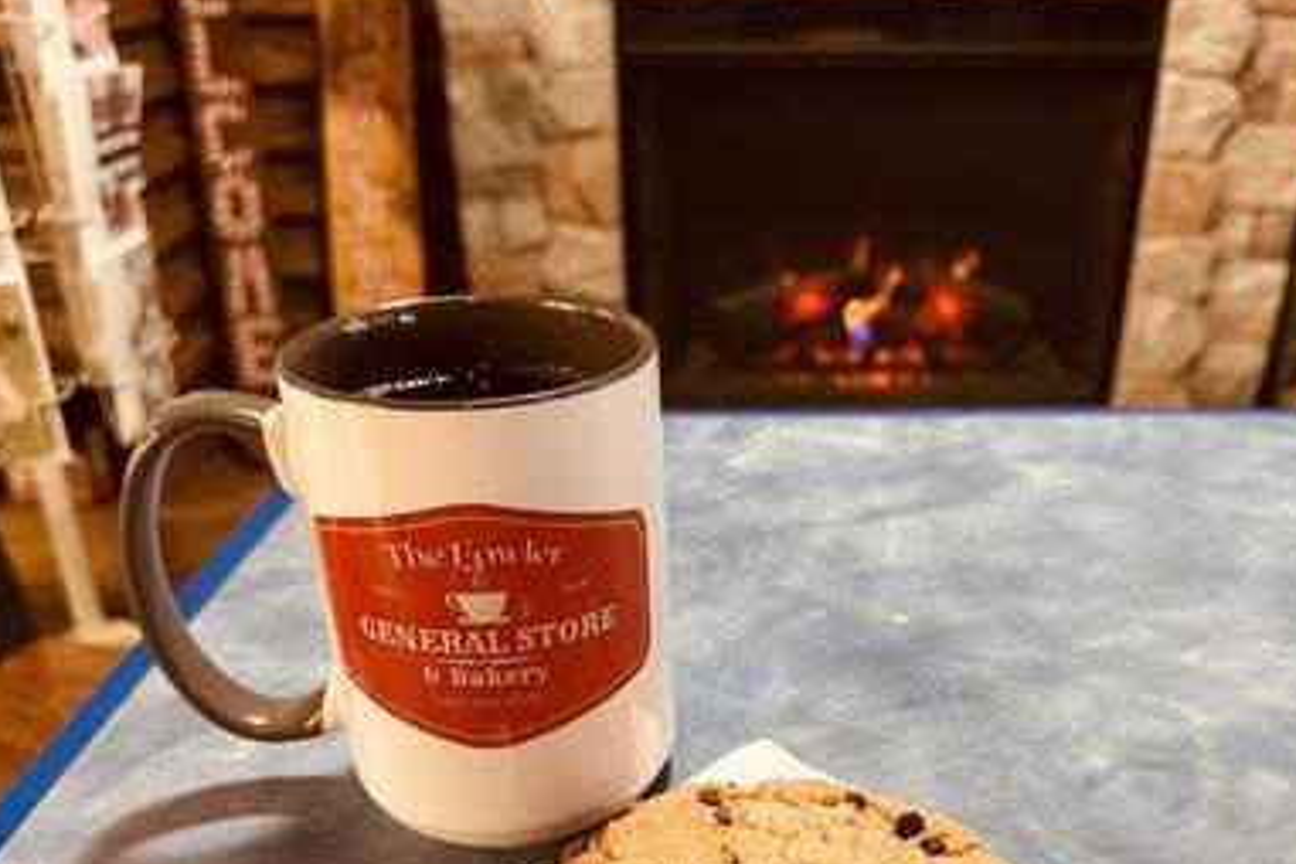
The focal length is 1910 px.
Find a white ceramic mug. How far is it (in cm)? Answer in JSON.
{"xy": [457, 562], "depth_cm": 39.5}
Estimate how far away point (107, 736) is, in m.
0.46
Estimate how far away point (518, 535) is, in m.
0.40
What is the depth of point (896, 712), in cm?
46.3
